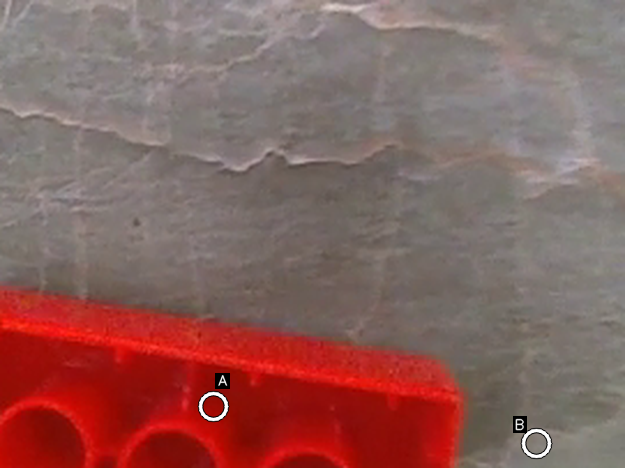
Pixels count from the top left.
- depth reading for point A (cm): 11.2
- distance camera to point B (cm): 13.0
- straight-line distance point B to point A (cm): 4.7
